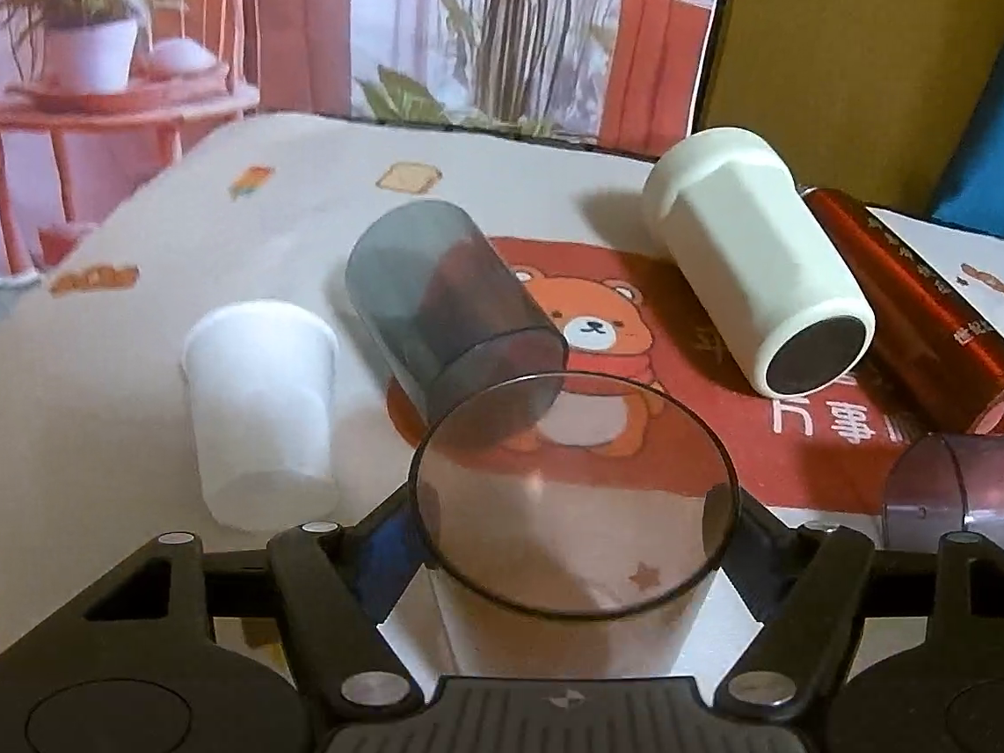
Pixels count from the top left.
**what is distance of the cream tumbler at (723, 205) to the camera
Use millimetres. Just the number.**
320

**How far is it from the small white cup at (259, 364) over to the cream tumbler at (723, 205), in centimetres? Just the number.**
22.7

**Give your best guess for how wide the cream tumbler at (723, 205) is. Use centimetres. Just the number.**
7.1

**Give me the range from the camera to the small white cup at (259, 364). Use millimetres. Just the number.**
211

